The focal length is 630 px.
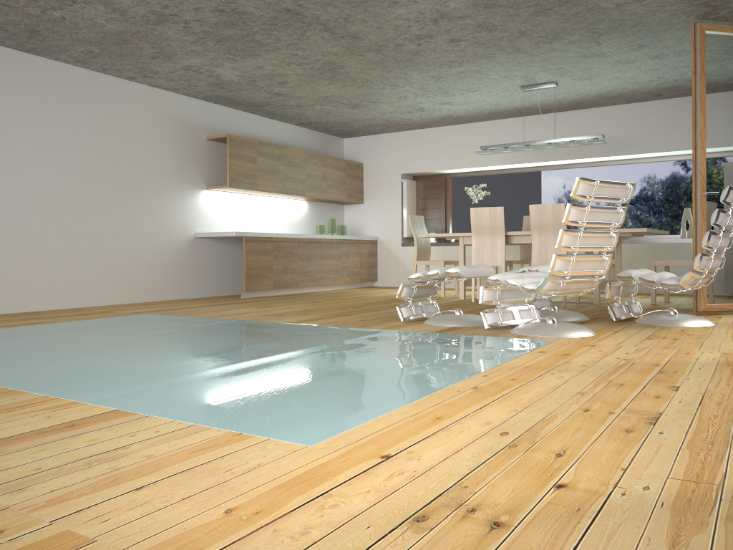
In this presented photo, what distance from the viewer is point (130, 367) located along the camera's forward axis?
300 cm

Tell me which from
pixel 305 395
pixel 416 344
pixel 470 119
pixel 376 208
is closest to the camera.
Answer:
pixel 305 395

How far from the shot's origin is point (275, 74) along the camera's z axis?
6.76m

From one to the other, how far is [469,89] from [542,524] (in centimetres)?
676

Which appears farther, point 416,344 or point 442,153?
point 442,153

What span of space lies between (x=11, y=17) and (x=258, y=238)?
11.6 feet

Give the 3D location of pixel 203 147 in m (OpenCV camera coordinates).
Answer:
(-2.03, -1.35, 7.91)

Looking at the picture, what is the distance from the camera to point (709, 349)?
11.2 feet

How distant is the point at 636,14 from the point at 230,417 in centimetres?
474

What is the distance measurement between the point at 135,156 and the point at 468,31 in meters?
3.87

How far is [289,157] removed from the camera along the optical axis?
8.74 meters

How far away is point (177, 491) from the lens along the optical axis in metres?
1.42

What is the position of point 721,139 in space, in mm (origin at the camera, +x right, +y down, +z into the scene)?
(2965, -973, 5294)

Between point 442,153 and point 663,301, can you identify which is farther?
point 442,153

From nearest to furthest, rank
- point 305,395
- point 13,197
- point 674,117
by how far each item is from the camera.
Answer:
point 305,395, point 13,197, point 674,117

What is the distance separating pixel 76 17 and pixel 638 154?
6.61 meters

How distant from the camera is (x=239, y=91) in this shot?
7462 mm

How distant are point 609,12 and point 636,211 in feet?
13.5

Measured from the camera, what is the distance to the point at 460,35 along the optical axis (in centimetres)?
560

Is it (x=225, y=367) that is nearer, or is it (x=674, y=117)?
(x=225, y=367)

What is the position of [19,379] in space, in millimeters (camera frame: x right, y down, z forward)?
(-1487, 528, 2721)

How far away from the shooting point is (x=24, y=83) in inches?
236

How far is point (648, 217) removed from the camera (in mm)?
8498
